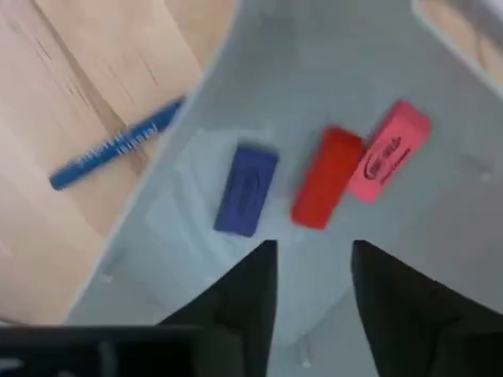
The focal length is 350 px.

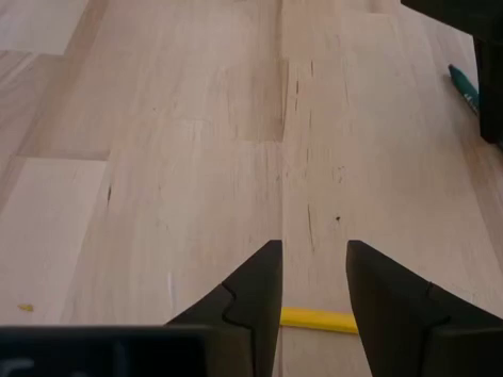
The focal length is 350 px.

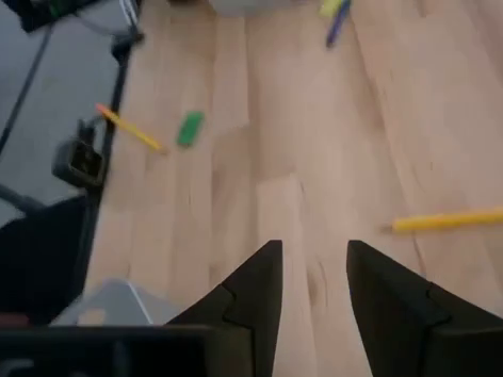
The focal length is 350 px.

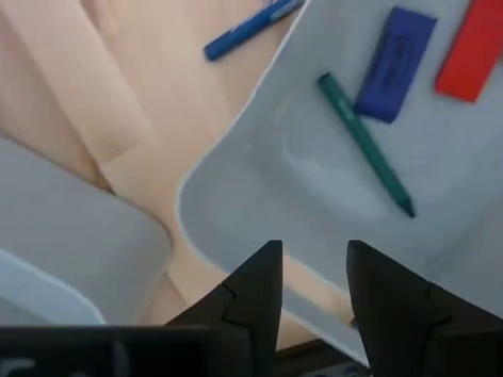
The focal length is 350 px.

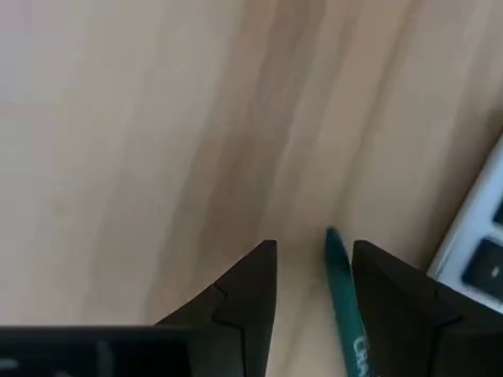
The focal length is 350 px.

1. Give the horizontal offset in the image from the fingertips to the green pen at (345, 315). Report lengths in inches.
0.3 inches right.
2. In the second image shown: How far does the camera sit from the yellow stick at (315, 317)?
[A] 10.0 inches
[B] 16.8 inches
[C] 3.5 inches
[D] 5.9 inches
D
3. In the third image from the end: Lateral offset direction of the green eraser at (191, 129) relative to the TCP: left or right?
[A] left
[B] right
A
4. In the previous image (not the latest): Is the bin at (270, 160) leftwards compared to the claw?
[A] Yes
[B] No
A
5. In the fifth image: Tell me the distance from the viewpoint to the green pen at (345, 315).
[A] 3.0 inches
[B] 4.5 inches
B
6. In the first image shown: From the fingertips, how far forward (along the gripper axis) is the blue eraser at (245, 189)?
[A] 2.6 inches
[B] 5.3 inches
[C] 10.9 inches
A
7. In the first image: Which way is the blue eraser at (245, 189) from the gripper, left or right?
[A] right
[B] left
B
